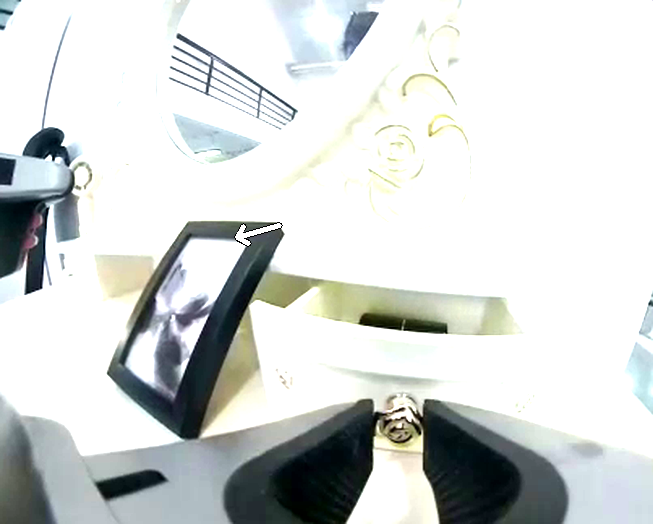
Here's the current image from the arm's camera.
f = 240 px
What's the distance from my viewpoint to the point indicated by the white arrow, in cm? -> Depth: 19.7 cm.
